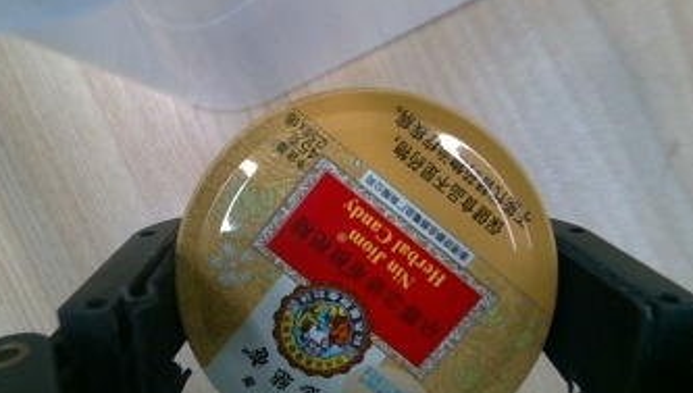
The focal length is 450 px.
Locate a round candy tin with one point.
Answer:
[365,273]

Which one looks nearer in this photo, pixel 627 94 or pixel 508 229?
pixel 508 229

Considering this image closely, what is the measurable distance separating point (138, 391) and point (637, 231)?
0.419ft

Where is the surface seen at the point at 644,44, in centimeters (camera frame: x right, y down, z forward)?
(7.8, -4.0, 12.5)

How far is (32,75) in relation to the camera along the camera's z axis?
0.125 m

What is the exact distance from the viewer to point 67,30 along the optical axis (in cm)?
12.4

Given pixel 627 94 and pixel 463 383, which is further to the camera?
pixel 627 94

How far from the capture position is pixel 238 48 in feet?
0.407

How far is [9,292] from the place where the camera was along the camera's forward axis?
127 mm

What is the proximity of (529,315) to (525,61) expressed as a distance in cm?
7.6

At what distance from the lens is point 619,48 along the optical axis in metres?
0.125

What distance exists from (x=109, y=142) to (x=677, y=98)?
15.6cm

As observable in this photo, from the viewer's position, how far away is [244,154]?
0.235 feet

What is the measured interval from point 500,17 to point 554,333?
0.273ft

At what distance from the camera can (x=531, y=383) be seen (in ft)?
0.421

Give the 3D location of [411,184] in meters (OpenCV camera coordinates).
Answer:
(0.010, -0.002, 0.072)

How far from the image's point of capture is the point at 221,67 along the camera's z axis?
0.408ft

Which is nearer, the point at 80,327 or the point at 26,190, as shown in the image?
the point at 80,327
